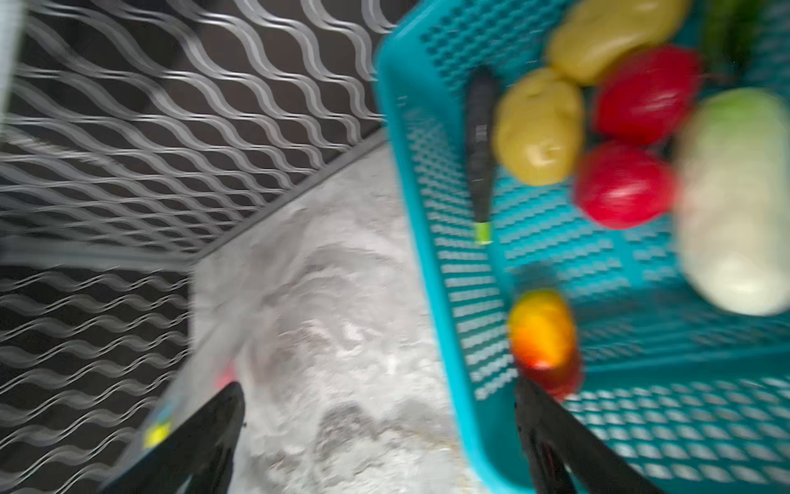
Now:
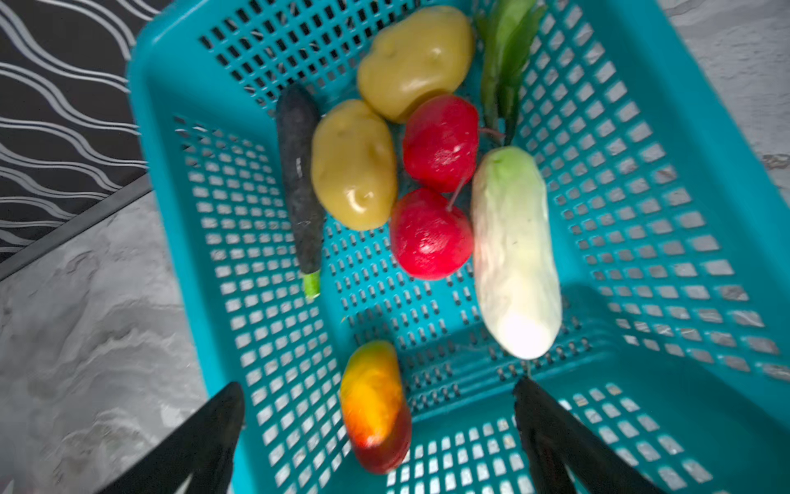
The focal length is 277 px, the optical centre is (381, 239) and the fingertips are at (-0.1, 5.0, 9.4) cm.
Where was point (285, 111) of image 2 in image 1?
[474, 87]
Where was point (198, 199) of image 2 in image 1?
[414, 163]
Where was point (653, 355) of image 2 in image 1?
out of view
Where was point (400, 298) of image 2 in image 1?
[572, 253]
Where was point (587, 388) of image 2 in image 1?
out of view
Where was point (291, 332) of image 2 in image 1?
[464, 264]
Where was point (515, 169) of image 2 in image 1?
[749, 109]
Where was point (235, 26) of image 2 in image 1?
[449, 22]
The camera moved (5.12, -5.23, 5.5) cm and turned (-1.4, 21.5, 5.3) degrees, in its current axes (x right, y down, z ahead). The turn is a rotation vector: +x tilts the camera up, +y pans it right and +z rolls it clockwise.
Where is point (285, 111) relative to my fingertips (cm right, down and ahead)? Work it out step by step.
Match in image 1: (474, 87)
Lens distortion: small
Without the rotation = (474, 87) rotated by (1.4, -21.5, -5.3) degrees = (353, 82)
Disparity in x = 353 − 285 = 68 px
Pixels from centre = 353 − 381 = -28 px
Depth = (focal length × move right − pixels from centre × move ahead) ÷ disparity = (277 × 5.12 − (-28) × 5.5) ÷ 68 = (1418.24 − (-154)) ÷ 68 = 1572.24 ÷ 68 = 23.1 cm
Right of the camera ≈ -8.0 cm
Down from the camera ≈ -10.0 cm
From the fingertips = (right, down, depth) − fingertips = (-8.0, -10.0, 23.1) − (-0.1, 5.0, 9.4) = (-7.9, -15.0, 13.7) cm
Is that point where the fingertips would close? no
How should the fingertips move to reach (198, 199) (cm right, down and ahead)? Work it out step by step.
Match in image 1: (414, 163)
Lens distortion: small
Without the rotation = (414, 163) rotated by (1.4, -21.5, -5.3) degrees = (300, 155)
Disparity in x = 300 − 198 = 102 px
Pixels from centre = 300 − 381 = -81 px
Depth = (focal length × move right − pixels from centre × move ahead) ÷ disparity = (277 × 5.12 − (-81) × 5.5) ÷ 102 = (1418.24 − (-445.5)) ÷ 102 = 1863.74 ÷ 102 = 18.3 cm
Right of the camera = (x − centre x) × depth ÷ focal length = (198 − 381) × 18.3 ÷ 277 = -12.1 cm
Down from the camera = (y − centre y) × depth ÷ focal length = (199 − 239) × 18.3 ÷ 277 = -2.6 cm
From the fingertips = (right, down, depth) − fingertips = (-12.1, -2.6, 18.3) − (-0.1, 5.0, 9.4) = (-12.0, -7.6, 8.9) cm
Is that point where the fingertips would close? no
